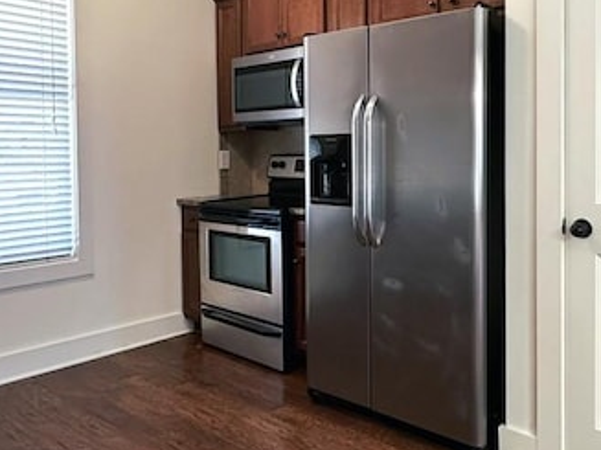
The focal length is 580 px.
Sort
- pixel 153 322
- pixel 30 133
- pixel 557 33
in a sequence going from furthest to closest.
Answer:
pixel 153 322 > pixel 30 133 > pixel 557 33

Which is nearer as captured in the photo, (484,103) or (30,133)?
(484,103)

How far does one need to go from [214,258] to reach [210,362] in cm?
63

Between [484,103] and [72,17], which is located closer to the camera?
[484,103]

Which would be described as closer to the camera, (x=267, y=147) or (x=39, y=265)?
(x=39, y=265)

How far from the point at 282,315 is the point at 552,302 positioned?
1.59 m

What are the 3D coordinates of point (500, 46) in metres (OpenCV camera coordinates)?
(0.81, -0.72, 2.22)

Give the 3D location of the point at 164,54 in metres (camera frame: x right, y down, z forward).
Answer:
(-0.90, -1.15, 3.81)

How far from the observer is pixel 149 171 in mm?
3829

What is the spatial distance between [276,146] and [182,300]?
1.26 meters

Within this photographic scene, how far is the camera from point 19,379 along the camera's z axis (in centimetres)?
334

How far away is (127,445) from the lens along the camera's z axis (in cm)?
258

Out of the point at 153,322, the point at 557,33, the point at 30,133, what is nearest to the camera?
the point at 557,33

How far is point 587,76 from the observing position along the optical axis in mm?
1902

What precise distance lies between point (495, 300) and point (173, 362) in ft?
6.62

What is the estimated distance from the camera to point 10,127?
3243 mm

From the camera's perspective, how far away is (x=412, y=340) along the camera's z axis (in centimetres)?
245

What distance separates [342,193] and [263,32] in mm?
1602

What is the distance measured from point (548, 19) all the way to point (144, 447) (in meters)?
2.33

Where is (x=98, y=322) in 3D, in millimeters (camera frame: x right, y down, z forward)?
(-1212, 571, 3673)

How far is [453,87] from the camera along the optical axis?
2181 mm

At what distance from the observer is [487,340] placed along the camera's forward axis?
2264 mm

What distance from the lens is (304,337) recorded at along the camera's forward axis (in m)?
3.33
